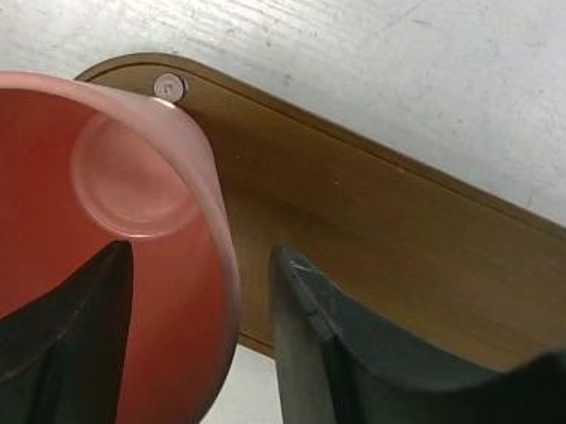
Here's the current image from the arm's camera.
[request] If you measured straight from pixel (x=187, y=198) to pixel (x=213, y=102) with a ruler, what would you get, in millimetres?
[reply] 40 millimeters
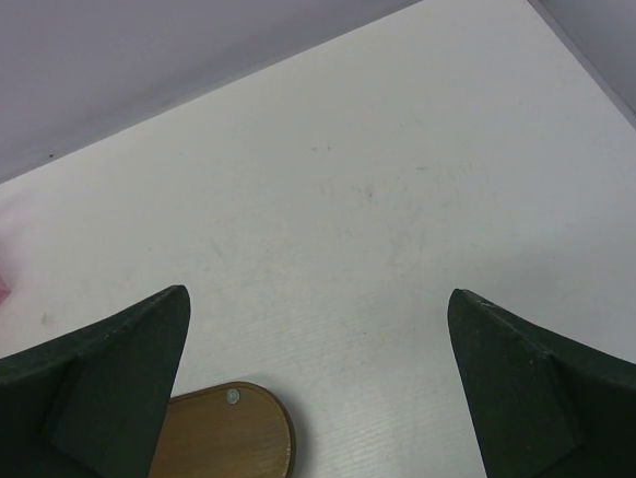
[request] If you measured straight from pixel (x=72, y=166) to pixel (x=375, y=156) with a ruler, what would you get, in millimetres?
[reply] 431 millimeters
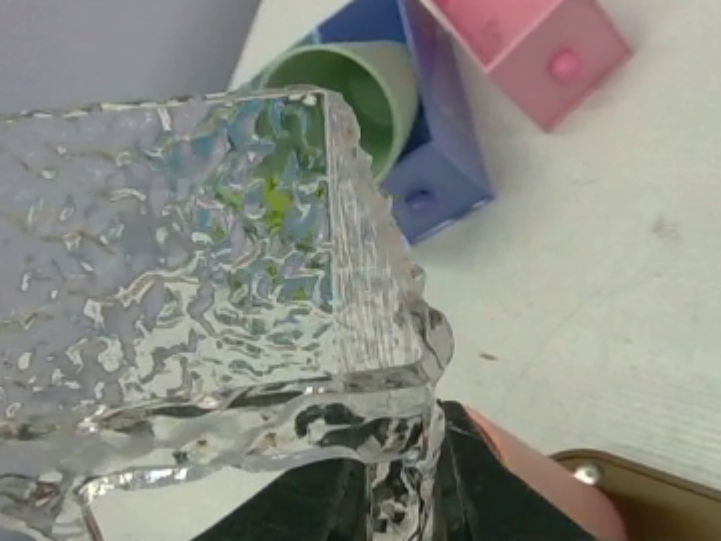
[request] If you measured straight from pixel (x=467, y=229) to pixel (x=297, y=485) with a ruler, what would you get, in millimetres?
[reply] 444 millimeters
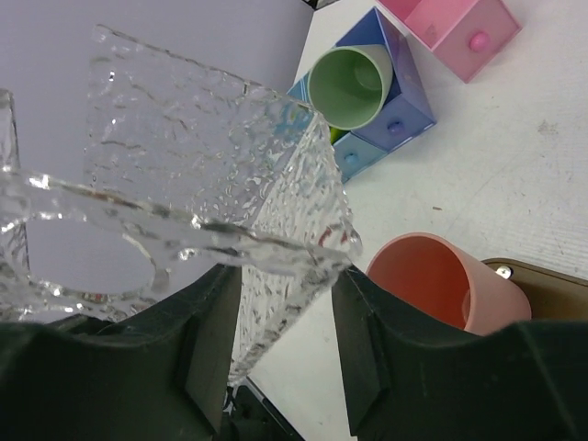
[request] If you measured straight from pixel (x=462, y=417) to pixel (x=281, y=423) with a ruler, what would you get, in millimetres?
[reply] 561 millimeters
